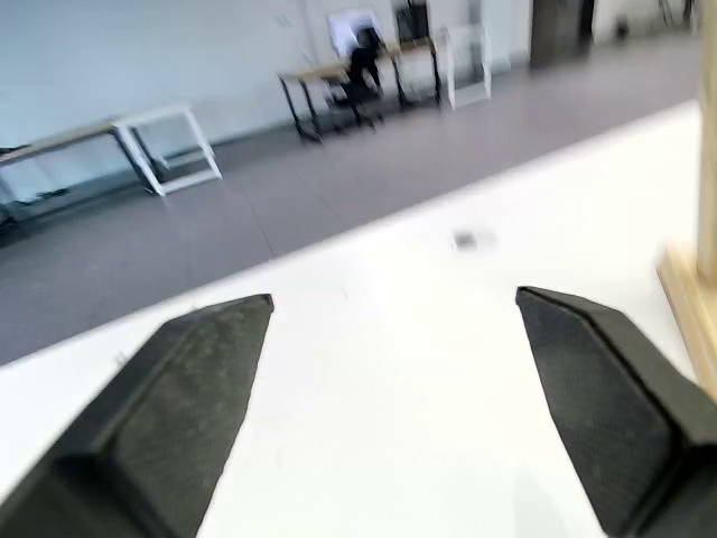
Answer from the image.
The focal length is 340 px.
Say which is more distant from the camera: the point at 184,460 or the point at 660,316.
The point at 660,316.
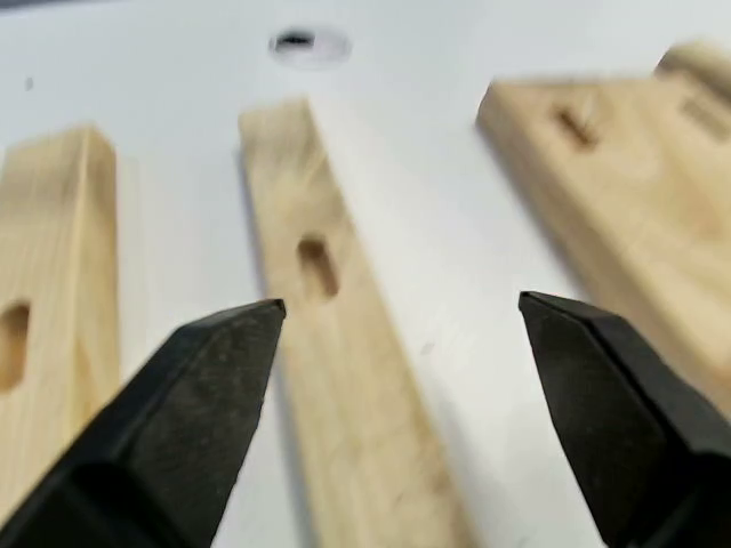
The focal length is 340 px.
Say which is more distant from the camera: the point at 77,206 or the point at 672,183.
The point at 672,183.
